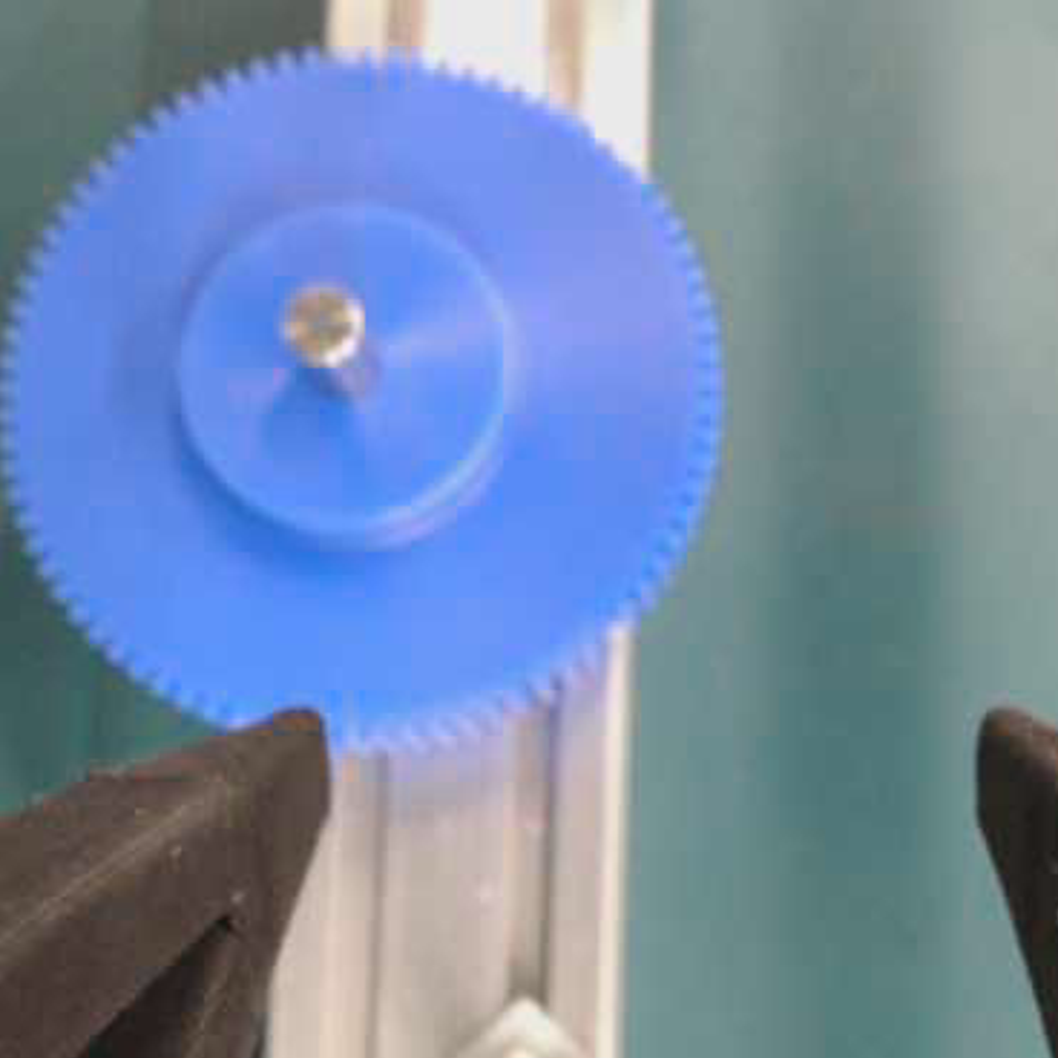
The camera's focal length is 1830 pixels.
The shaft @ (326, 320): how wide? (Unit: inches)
0.5 in.

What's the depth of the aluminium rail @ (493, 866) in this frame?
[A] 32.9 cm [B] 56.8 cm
[A] 32.9 cm

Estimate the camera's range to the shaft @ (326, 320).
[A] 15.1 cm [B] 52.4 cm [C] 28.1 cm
[C] 28.1 cm

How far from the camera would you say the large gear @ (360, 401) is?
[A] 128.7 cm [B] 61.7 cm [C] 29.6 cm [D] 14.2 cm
[C] 29.6 cm

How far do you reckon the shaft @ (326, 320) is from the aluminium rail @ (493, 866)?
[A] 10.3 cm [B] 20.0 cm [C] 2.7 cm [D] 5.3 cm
[A] 10.3 cm

